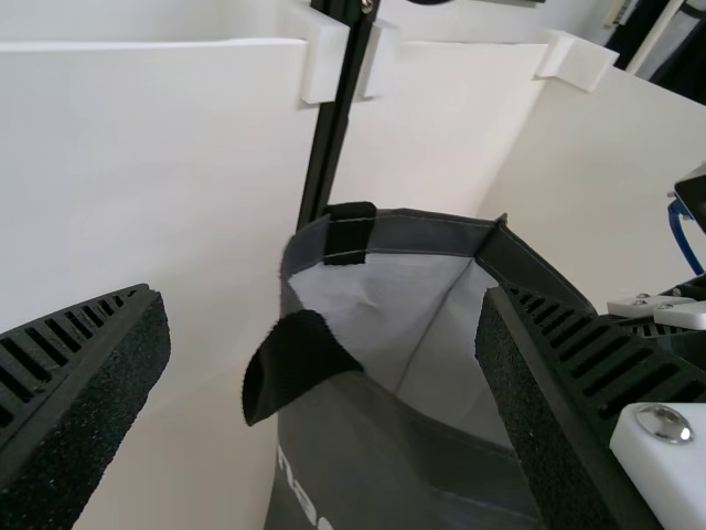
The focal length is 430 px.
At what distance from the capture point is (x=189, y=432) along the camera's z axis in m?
0.47

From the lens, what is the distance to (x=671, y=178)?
0.65 meters

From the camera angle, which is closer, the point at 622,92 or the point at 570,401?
the point at 570,401

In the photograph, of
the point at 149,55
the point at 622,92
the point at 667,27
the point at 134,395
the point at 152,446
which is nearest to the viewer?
the point at 134,395

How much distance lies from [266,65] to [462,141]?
385 millimetres

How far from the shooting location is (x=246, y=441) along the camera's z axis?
0.48 meters

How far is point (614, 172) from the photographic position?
0.69 m

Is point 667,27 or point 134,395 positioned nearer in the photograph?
point 134,395

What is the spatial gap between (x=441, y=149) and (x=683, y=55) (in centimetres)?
78.1

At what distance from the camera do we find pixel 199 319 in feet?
1.45

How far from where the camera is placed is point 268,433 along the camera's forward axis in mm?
496

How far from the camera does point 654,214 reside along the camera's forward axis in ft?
2.20

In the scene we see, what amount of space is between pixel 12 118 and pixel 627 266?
81.6 cm

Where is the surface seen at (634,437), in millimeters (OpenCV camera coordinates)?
(41, 26, 62)

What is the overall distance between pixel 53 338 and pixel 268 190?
0.32 m

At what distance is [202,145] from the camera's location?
0.32m

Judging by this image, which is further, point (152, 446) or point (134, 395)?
point (152, 446)

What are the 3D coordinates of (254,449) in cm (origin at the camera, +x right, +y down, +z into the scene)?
(-11.1, 21.5, 47.9)

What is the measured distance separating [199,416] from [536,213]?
660 millimetres

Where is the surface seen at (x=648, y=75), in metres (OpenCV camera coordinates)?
(0.650, -0.402, 0.938)

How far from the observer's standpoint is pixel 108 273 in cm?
32.6

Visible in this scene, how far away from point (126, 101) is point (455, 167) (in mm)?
501

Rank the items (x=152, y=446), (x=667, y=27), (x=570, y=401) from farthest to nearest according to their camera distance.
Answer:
(x=667, y=27), (x=152, y=446), (x=570, y=401)
